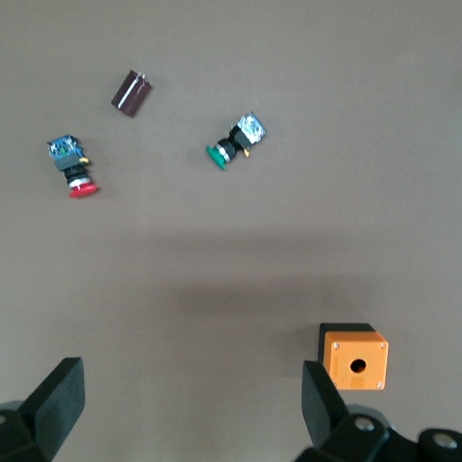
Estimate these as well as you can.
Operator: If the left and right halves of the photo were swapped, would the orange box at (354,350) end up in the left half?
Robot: yes
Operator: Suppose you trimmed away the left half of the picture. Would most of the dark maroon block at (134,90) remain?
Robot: no
